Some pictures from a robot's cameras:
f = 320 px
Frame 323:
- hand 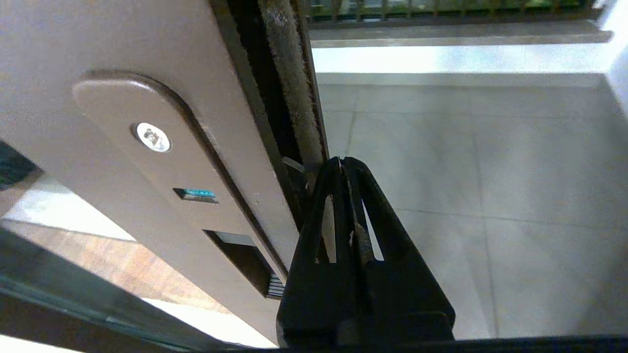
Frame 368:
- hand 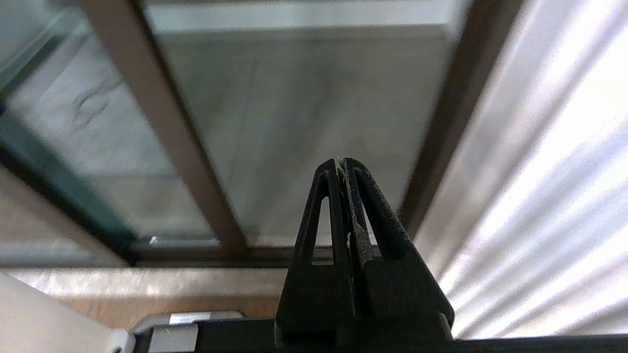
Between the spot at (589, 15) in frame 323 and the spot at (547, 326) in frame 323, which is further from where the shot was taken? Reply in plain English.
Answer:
My answer is the spot at (589, 15) in frame 323.
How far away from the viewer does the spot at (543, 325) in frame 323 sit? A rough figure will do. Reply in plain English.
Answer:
That's 107 centimetres.
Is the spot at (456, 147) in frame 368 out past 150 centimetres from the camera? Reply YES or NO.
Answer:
NO
